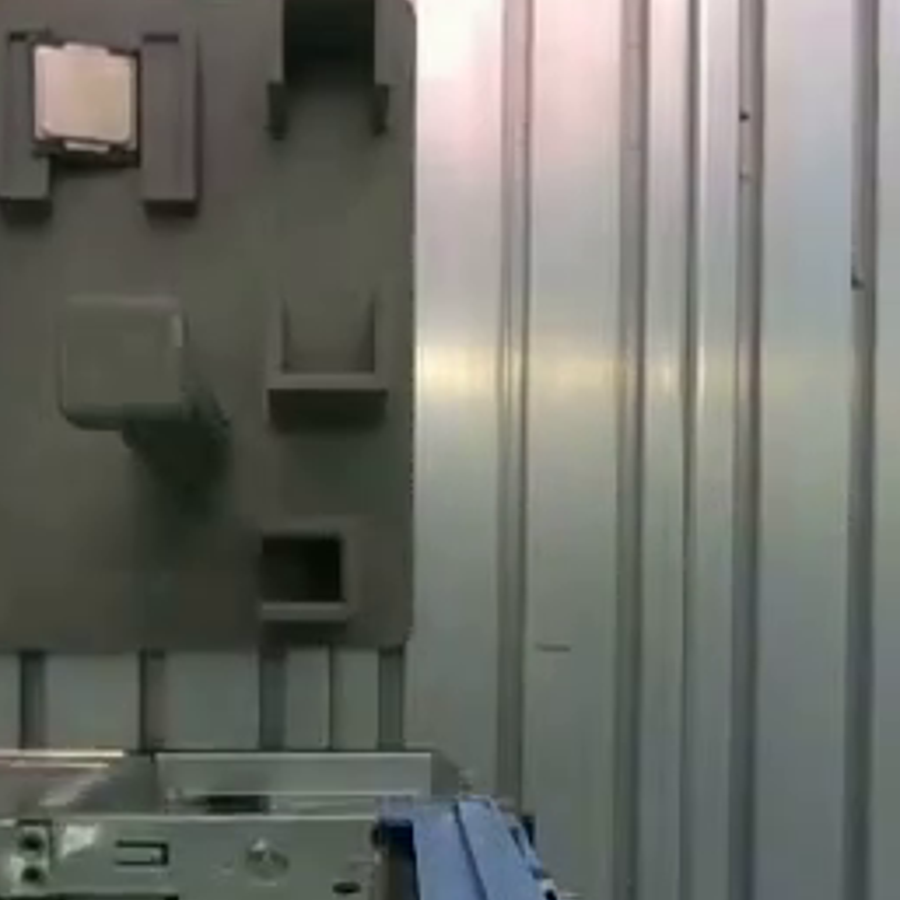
How wide must the gripper open to fit around the small square chip? Use m. Tell me briefly. 0.032 m, roughly.
Please report the distance between the lens and the small square chip. Use m. Tell me briefly. Close to 0.445 m.
